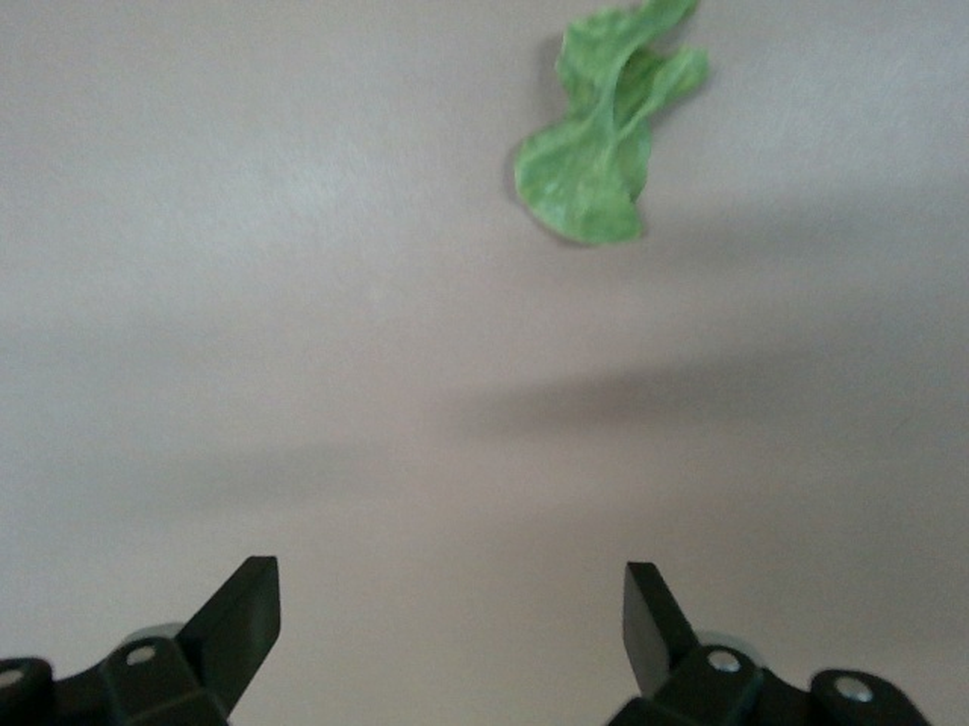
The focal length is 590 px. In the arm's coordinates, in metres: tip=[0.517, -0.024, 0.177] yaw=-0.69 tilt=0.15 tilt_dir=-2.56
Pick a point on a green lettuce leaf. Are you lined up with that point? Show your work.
Green lettuce leaf: pixel (580, 170)
Going straight down, the gripper lands at: (485, 401)
Gap right in the picture ≈ 0.052 m
Gap up in the picture ≈ 0.127 m
Picture right, in the arm's axes = (cos(yaw), sin(yaw)) = (cos(-0.69), sin(-0.69)) = (0.771, -0.637)
Picture up, in the arm's axes = (-sin(yaw), cos(yaw)) = (0.637, 0.771)
Move = gap right × picture right + gap up × picture up = 0.052 × (0.771, -0.637) + 0.127 × (0.637, 0.771) = (0.121, 0.065) m
Goal = tip + move = (0.517, -0.024) + (0.121, 0.065) = (0.638, 0.041) m
Distance to move = √(0.121² + 0.065²) = 0.137 m
Lined up (within 0.02 m)? 0.137 ≥ 0.02, so no
